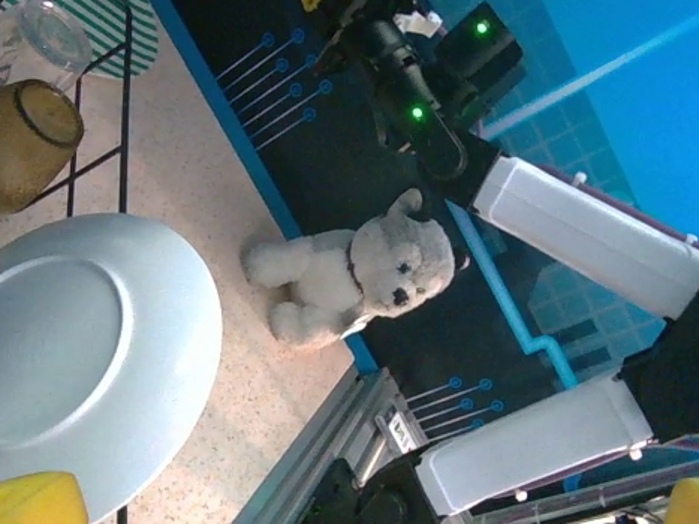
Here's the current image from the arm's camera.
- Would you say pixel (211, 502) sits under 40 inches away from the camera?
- Yes
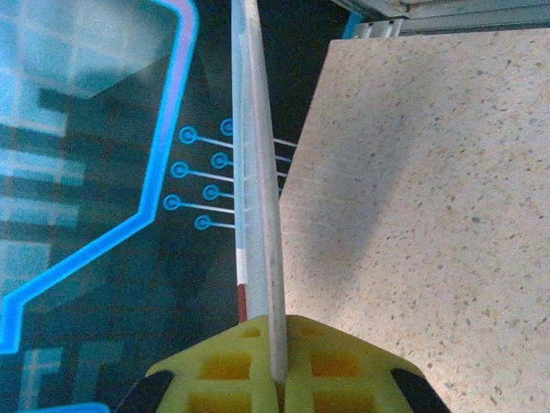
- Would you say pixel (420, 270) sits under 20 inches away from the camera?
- Yes
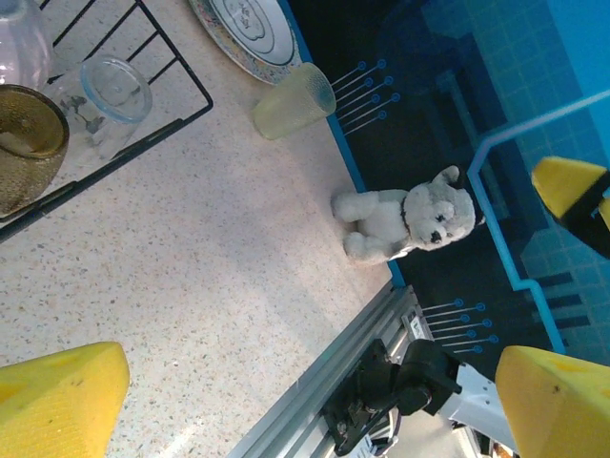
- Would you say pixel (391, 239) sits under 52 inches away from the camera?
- Yes
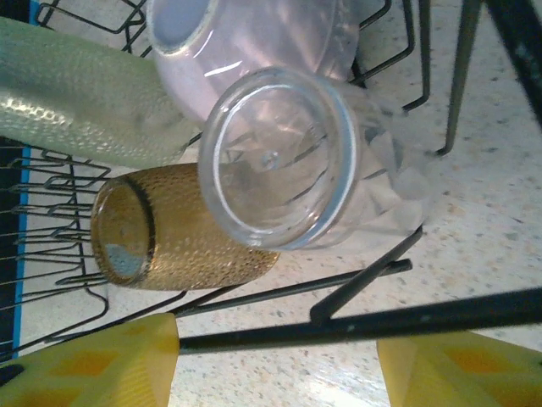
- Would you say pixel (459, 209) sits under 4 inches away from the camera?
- No
